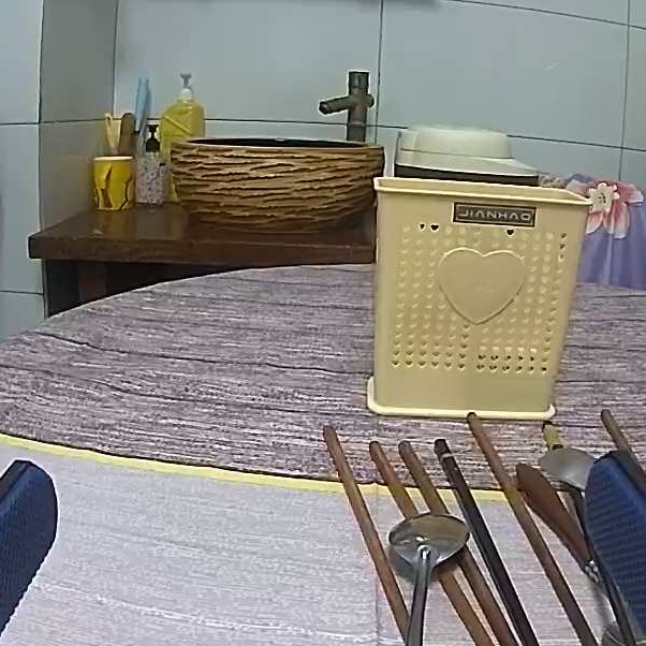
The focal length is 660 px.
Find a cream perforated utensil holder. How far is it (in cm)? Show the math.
Location: (476, 263)
Opposite edges: (375, 295), (570, 304)
Size in pixels = √((570 − 375)² + (304 − 295)²) = 195 px
Actual size ≈ 13.2 cm
Distance from the camera = focal length × actual size ÷ size in pixels = 660 × 13.2 ÷ 195 = 44.7 cm
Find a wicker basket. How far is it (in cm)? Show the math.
Location: (274, 186)
Opposite edges: (276, 140), (276, 230)
Size in pixels = 230 − 140 = 90 px
Actual size ≈ 14.5 cm
Distance from the camera = focal length × actual size ÷ size in pixels = 660 × 14.5 ÷ 90 = 106.3 cm
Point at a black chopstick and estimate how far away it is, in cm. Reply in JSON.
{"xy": [440, 446], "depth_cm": 39.4}
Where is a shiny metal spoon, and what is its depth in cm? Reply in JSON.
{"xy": [428, 539], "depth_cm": 29.2}
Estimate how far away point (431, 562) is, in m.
0.276
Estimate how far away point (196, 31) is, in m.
1.385
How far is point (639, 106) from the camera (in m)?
1.422
